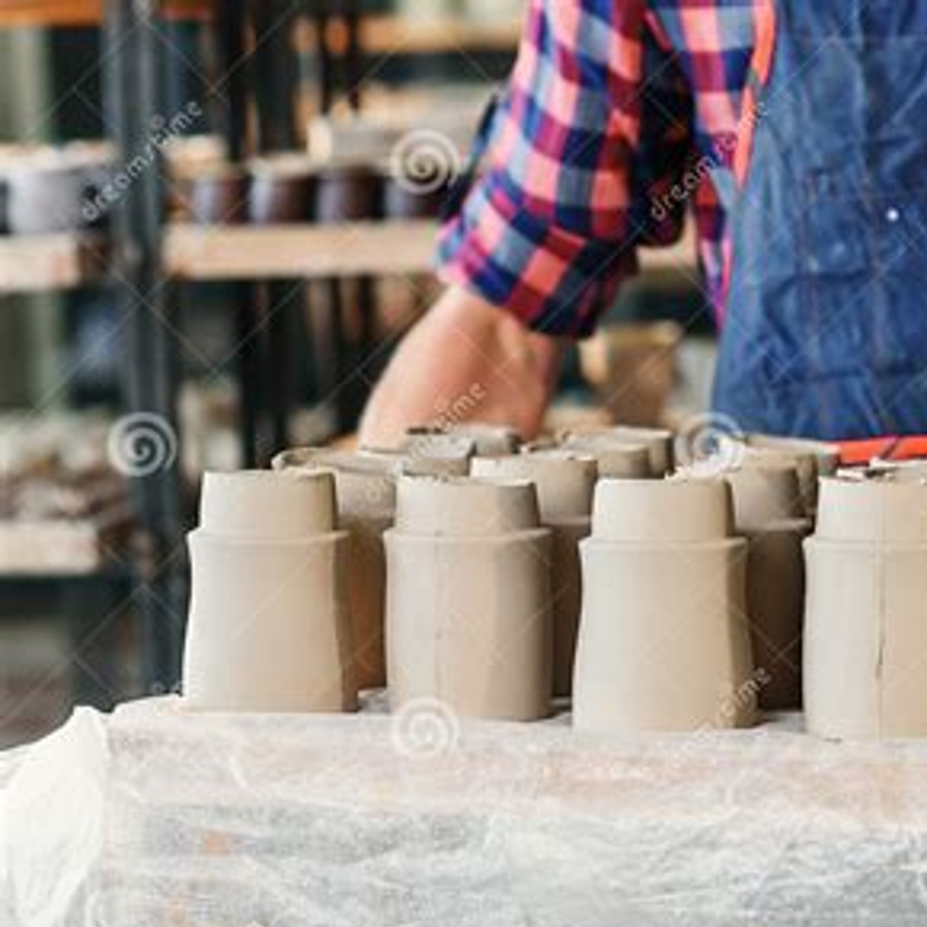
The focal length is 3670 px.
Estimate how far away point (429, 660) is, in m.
1.930
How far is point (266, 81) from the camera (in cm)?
377.5
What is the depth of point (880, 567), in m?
1.876
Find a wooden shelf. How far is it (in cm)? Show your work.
Position in the image: (324, 254)
Edges: (164, 254), (688, 254)
Size in pixels = 688 − 164 = 524 px
Real size ≈ 49.2 cm
Distance from the camera = focal length × real size ÷ size in pixels = 3670 × 49.2 ÷ 524 = 344.6 cm
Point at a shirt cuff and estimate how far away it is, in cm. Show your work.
Position in the image: (532, 266)
Edges: (442, 228), (612, 298)
Size in pixels = √((612 − 442)² + (298 − 228)²) = 184 px
Real size ≈ 12.7 cm
Distance from the camera = focal length × real size ÷ size in pixels = 3670 × 12.7 ÷ 184 = 253.3 cm
